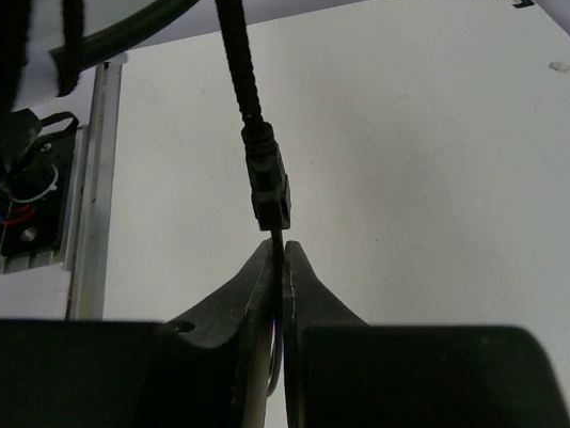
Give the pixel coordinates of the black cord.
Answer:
(243,60)

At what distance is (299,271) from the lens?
0.371 feet

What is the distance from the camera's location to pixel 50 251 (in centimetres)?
51.6

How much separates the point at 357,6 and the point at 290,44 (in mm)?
147

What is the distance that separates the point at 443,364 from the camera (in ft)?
0.109

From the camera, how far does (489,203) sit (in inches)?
18.41

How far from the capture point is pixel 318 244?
470 millimetres

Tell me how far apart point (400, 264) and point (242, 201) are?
0.203m

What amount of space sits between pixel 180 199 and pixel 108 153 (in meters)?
0.153

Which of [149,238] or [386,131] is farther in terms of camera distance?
[386,131]

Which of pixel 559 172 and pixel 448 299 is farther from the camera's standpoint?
pixel 559 172

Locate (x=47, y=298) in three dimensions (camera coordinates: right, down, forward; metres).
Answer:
(-0.269, 0.095, 0.480)

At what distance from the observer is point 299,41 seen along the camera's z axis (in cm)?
68.2

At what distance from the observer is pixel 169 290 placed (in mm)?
465

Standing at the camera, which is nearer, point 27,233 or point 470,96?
point 27,233

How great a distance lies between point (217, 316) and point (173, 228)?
17.47 inches

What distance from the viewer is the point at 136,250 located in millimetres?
500

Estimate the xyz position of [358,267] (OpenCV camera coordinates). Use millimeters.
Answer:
(79, 57, 448)
